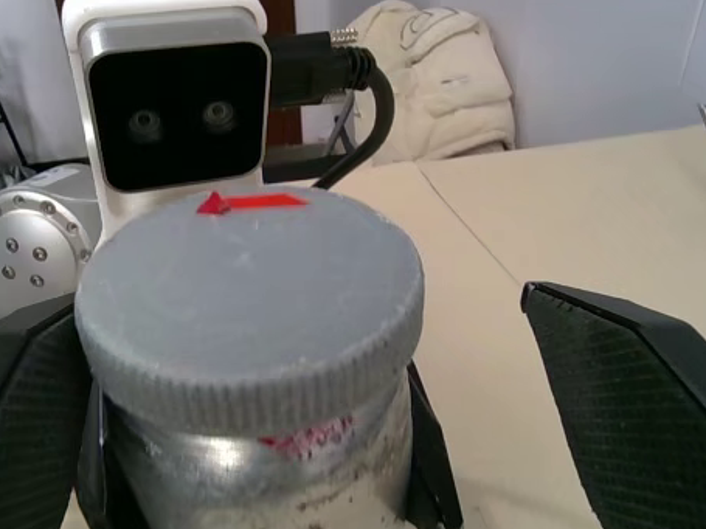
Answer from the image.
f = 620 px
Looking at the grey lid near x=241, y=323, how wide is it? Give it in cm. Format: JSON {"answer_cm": 4}
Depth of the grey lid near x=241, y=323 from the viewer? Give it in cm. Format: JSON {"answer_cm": 7}
